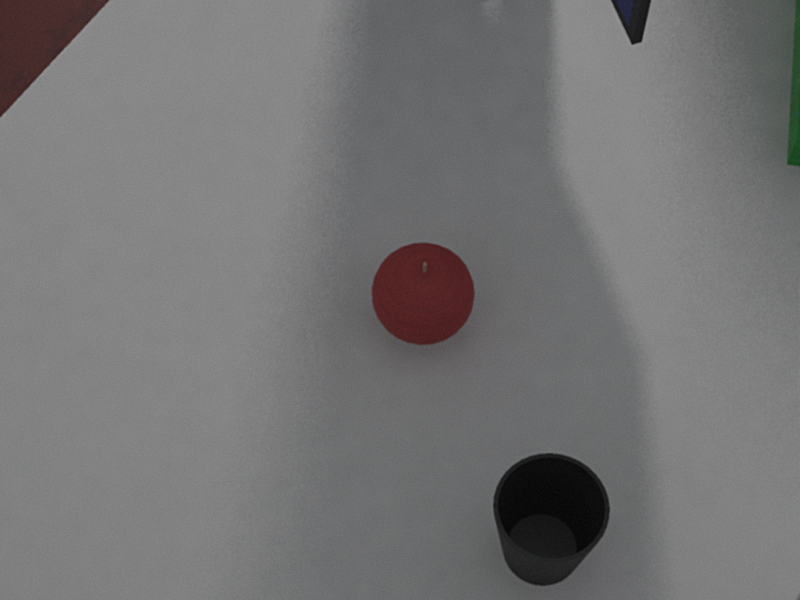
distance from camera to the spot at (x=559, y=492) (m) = 1.28
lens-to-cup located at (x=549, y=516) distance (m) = 1.31
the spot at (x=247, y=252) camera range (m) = 1.41
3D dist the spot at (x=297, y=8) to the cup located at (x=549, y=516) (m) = 0.47
